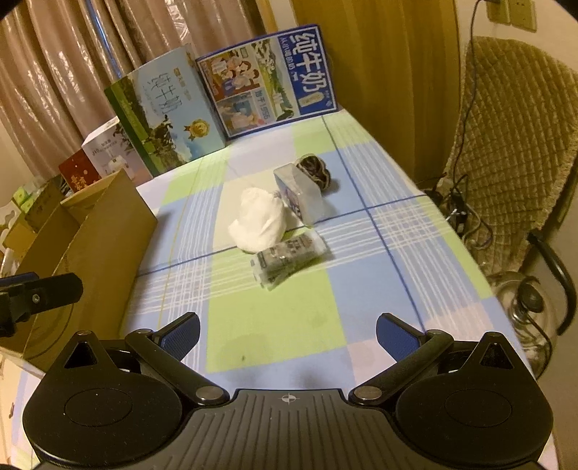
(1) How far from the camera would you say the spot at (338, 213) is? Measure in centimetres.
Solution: Roughly 35.8 centimetres.
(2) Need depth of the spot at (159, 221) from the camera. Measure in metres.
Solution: Roughly 0.468 metres.
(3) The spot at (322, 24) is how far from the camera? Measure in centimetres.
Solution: Roughly 48.9 centimetres.
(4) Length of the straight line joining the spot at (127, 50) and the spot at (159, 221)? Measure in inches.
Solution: Roughly 48.9 inches.
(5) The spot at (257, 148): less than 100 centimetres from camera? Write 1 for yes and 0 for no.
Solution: 1
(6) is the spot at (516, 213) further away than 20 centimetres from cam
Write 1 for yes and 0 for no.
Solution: 1
